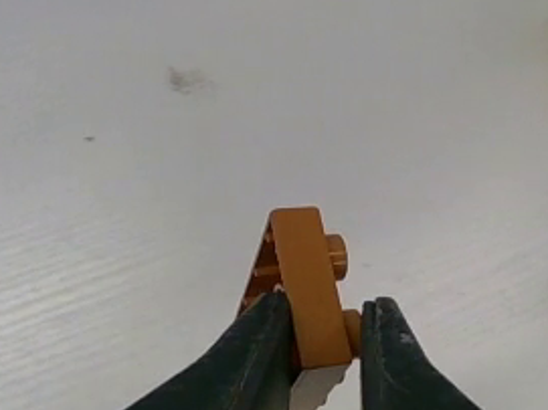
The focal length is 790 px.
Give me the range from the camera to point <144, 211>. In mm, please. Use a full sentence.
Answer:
Point <144, 211> sits 355 millimetres from the camera.
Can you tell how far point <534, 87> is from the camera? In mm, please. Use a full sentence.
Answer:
Point <534, 87> sits 394 millimetres from the camera.
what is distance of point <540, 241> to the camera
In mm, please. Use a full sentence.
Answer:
From where the picture was taken, point <540, 241> is about 371 millimetres away.
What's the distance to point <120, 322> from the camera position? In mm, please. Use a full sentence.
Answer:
The depth of point <120, 322> is 341 millimetres.
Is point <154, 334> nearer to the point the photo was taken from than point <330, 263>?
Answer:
no
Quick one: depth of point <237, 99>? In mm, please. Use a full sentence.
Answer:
The image puts point <237, 99> at a depth of 375 millimetres.
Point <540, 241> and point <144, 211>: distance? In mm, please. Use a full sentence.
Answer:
As the crow flies, point <540, 241> to point <144, 211> is 186 millimetres.
